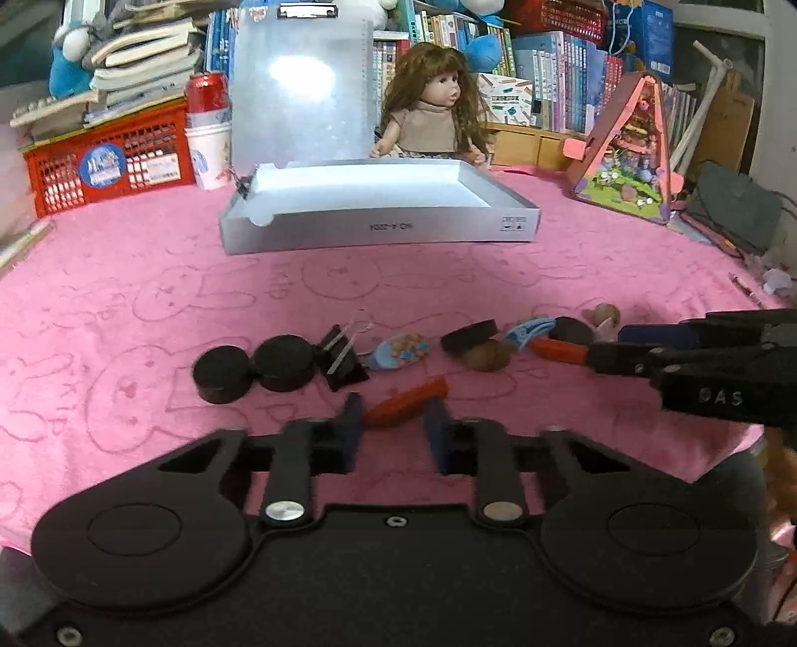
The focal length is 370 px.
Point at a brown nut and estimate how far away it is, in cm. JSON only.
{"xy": [487, 356], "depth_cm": 19.5}
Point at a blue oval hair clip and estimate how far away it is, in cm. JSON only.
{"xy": [398, 351], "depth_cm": 19.5}
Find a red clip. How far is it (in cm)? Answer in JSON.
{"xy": [405, 401], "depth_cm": 17.0}
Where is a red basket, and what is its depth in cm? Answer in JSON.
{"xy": [108, 162], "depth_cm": 45.9}
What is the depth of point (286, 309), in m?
0.240
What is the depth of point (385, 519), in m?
0.059
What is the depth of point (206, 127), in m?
0.438
